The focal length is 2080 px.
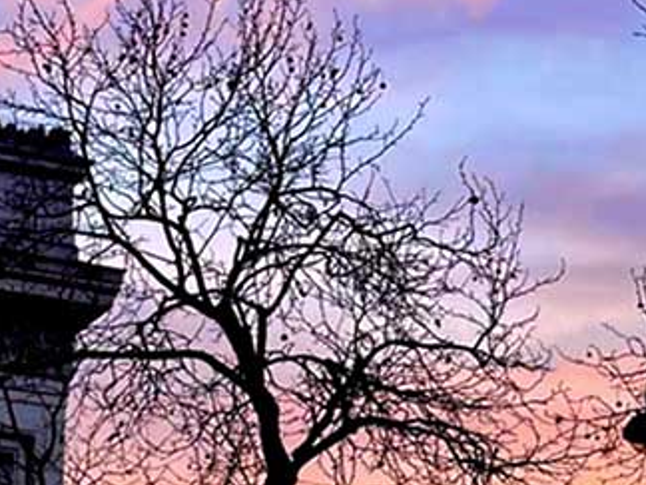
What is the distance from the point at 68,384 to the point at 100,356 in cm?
216

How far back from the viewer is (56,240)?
669 inches

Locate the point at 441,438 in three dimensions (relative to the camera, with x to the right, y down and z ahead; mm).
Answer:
(896, 1476, 15701)

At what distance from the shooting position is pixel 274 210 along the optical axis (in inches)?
627

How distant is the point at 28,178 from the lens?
29182mm

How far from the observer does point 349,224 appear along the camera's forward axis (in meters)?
15.9

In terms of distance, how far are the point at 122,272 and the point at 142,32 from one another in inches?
76.2

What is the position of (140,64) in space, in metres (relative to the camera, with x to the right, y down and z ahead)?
(-1.44, -1.40, 16.44)

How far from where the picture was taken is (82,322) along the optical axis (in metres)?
32.5

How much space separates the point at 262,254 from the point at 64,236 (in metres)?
1.58

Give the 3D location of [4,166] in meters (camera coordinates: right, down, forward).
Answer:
(-5.62, -1.34, 36.78)

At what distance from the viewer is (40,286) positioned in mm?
31669

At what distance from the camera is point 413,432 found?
15.6 meters

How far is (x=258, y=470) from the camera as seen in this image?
16.4 metres

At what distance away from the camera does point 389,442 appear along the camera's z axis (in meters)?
15.8

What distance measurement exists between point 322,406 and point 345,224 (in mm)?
1419
